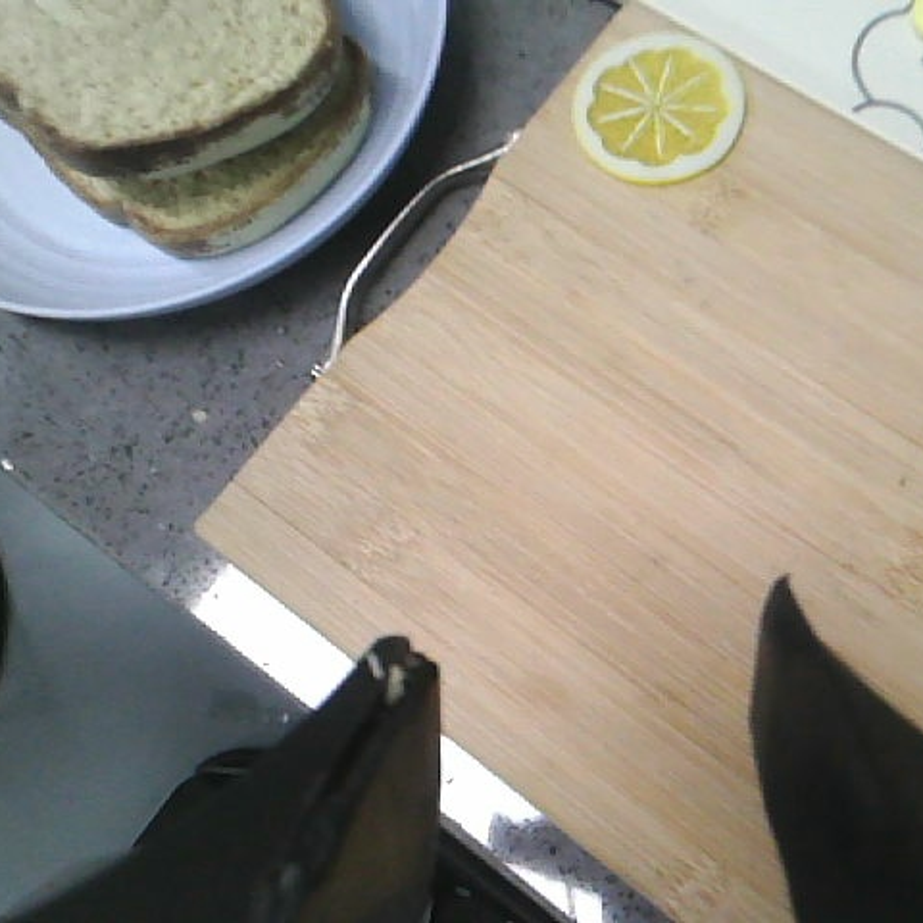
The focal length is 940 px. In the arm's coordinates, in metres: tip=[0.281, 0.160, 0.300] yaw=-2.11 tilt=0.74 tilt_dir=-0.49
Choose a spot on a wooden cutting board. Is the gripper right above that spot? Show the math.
Wooden cutting board: at (804, 364)
Going straight down, the gripper lands at: (620, 765)
Offset right in the picture ≈ 0.062 m
Offset up in the picture ≈ 0.120 m
Picture right, in the arm's axes = (cos(yaw), sin(yaw)) = (cos(-2.11), sin(-2.11)) = (-0.513, -0.858)
Picture up, in the arm's axes = (-sin(yaw), cos(yaw)) = (0.858, -0.513)
Move = offset right × picture right + offset up × picture up = 0.062 × (-0.513, -0.858) + 0.120 × (0.858, -0.513) = (0.071, -0.115) m
Goal = tip + move = (0.281, 0.160) + (0.071, -0.115) = (0.352, 0.045) m
Length of the move = √(0.071² + (-0.115)²) = 0.135 m
Lined up (within 0.02 m)? 0.135 ≥ 0.02, so no
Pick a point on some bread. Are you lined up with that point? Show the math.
Bread: at (202, 212)
Going straight down, the gripper lands at: (620, 765)
Offset right in the picture ≈ -0.136 m
Offset up in the picture ≈ 0.180 m
Picture right, in the arm's axes = (cos(yaw), sin(yaw)) = (cos(-2.11), sin(-2.11)) = (-0.513, -0.858)
Picture up, in the arm's axes = (-sin(yaw), cos(yaw)) = (0.858, -0.513)
Move = offset right × picture right + offset up × picture up = -0.136 × (-0.513, -0.858) + 0.180 × (0.858, -0.513) = (0.224, 0.024) m
Goal = tip + move = (0.281, 0.160) + (0.224, 0.024) = (0.505, 0.184) m
Length of the move = √(0.224² + 0.024²) = 0.225 m
Lined up (within 0.02 m)? 0.225 ≥ 0.02, so no
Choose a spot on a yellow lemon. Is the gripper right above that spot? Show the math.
Yellow lemon: at (660, 97)
Going straight down, the gripper lands at: (620, 765)
Offset right in the picture ≈ 0.021 m
Offset up in the picture ≈ 0.218 m
Picture right, in the arm's axes = (cos(yaw), sin(yaw)) = (cos(-2.11), sin(-2.11)) = (-0.513, -0.858)
Picture up, in the arm's axes = (-sin(yaw), cos(yaw)) = (0.858, -0.513)
Move = offset right × picture right + offset up × picture up = 0.021 × (-0.513, -0.858) + 0.218 × (0.858, -0.513) = (0.176, -0.130) m
Goal = tip + move = (0.281, 0.160) + (0.176, -0.130) = (0.457, 0.030) m
Length of the move = √(0.176² + (-0.130)²) = 0.219 m
Lined up (within 0.02 m)? 0.219 ≥ 0.02, so no
